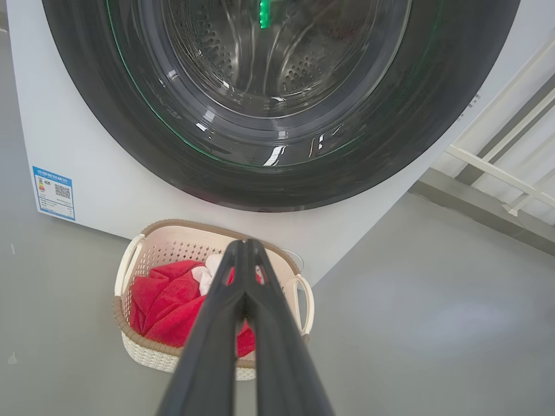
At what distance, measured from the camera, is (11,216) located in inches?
18.54

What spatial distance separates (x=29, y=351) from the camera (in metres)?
0.36

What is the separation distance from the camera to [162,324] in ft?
1.37

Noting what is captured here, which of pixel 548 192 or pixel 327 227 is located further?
pixel 548 192

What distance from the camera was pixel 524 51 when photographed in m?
0.33

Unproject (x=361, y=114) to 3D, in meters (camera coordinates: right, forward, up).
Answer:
(0.113, 0.398, 0.126)

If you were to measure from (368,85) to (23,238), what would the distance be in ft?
2.07

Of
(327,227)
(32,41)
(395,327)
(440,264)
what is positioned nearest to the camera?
(32,41)

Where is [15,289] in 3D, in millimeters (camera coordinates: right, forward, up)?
(-435, 403, -136)

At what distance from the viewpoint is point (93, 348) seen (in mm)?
411

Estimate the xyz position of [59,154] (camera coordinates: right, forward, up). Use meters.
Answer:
(-0.353, 0.417, 0.089)

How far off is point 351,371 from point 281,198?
0.46 metres

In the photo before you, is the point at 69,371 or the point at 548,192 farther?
the point at 548,192

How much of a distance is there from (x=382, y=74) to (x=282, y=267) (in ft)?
1.17

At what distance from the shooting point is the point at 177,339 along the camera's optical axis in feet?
1.37

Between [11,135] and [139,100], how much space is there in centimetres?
49.2

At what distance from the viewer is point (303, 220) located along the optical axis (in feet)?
1.67

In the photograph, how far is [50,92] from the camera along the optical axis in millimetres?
358

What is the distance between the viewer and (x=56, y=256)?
0.47 meters

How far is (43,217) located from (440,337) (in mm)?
1107

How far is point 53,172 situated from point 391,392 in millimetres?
848

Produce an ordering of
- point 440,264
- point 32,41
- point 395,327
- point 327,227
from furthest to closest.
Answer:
point 440,264 > point 395,327 > point 327,227 > point 32,41

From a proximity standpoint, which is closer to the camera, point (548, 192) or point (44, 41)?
point (44, 41)
